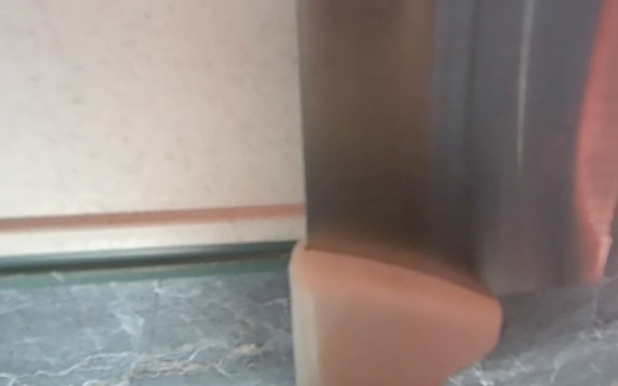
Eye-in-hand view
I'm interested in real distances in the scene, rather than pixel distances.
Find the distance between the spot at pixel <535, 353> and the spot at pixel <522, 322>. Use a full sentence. As the crow flies, the spot at pixel <535, 353> to the spot at pixel <522, 322> is 0.012 metres.
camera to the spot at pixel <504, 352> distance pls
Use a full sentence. The spot at pixel <504, 352> is at a depth of 0.100 metres.
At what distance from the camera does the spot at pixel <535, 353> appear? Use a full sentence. The z-distance from the camera to the spot at pixel <535, 353> is 0.101 metres.
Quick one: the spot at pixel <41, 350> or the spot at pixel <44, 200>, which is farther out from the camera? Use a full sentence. Between the spot at pixel <44, 200> and the spot at pixel <41, 350>, the greater distance from the camera belongs to the spot at pixel <41, 350>.
